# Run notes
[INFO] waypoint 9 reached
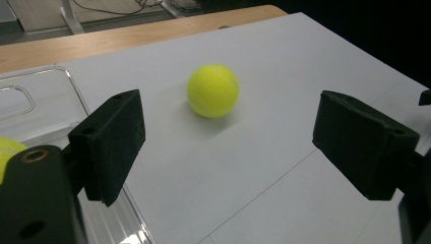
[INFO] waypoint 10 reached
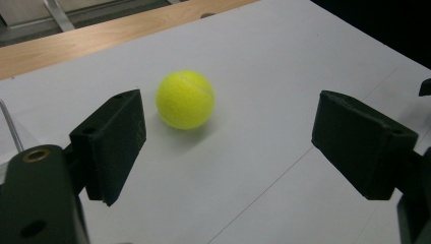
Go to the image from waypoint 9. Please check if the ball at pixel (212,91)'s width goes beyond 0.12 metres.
No
